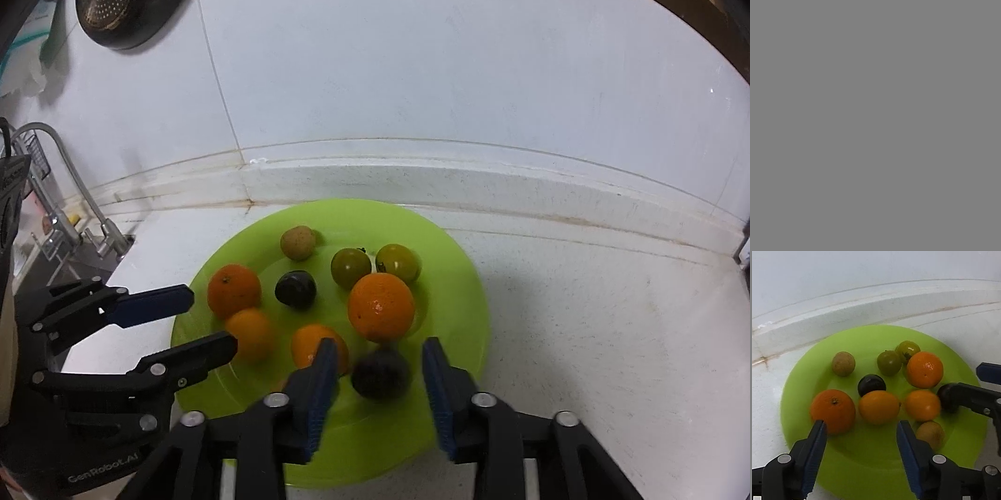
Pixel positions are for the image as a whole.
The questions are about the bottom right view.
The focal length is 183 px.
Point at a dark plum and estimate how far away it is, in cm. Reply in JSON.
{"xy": [872, 385], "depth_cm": 17.6}
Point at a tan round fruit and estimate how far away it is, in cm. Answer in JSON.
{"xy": [843, 364], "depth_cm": 19.6}
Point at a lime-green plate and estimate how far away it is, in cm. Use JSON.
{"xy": [868, 478], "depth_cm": 13.1}
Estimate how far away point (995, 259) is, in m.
0.279
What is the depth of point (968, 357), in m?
0.236
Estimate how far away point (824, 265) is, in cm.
19.5
